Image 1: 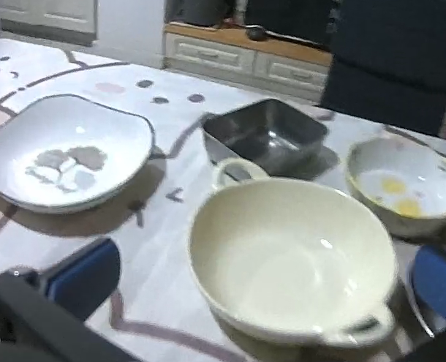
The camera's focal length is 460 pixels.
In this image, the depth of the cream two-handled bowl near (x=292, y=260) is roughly 452 millimetres.
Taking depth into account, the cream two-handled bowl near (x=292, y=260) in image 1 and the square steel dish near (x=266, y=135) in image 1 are 200 millimetres apart.
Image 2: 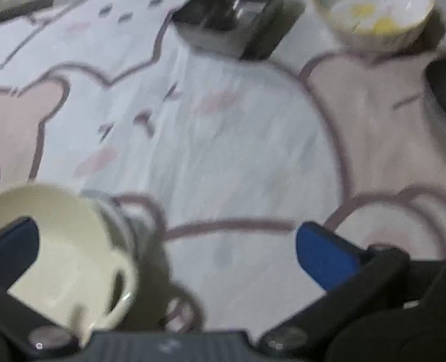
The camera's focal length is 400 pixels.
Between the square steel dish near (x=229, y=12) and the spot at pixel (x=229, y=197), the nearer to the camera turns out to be the spot at pixel (x=229, y=197).
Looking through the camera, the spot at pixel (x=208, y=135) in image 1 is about 527 millimetres away.
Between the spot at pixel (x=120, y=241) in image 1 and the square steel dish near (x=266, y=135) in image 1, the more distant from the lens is the square steel dish near (x=266, y=135) in image 1.
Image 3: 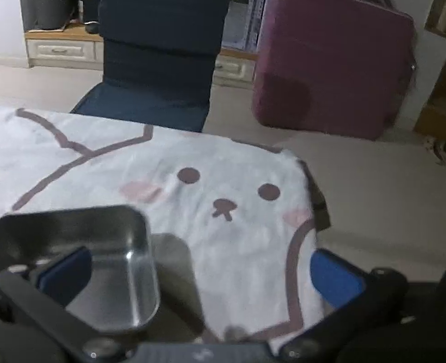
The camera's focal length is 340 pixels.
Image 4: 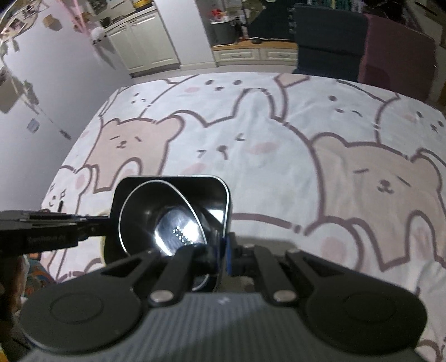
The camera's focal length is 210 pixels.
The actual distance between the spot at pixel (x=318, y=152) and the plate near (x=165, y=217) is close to 314 millimetres.
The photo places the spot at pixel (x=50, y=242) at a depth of 124 millimetres.
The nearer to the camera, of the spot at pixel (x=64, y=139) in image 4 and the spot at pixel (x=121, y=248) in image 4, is the spot at pixel (x=121, y=248) in image 4.
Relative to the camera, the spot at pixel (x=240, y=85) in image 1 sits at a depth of 2388 millimetres.
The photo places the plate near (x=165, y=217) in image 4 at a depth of 200 millimetres.
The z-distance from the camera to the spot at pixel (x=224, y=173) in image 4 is 393 millimetres.
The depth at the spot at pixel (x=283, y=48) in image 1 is 2225 millimetres.
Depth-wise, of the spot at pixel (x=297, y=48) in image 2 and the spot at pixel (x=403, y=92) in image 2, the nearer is the spot at pixel (x=403, y=92) in image 2.
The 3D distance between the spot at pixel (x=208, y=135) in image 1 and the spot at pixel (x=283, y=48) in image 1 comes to 1834 millimetres.
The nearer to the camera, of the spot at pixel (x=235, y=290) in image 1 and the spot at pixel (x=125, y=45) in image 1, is the spot at pixel (x=235, y=290) in image 1.
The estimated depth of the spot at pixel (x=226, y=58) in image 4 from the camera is 1952 millimetres.
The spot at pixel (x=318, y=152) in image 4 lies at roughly 369 millimetres from the camera.
